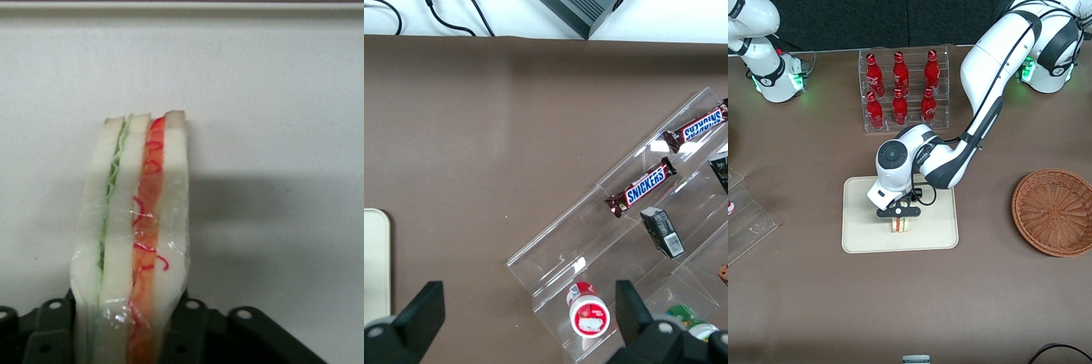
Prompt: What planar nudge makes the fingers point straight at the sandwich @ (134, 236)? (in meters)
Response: right: 0.003, up: 0.038

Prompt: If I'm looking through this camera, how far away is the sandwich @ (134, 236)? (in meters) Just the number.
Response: 0.121

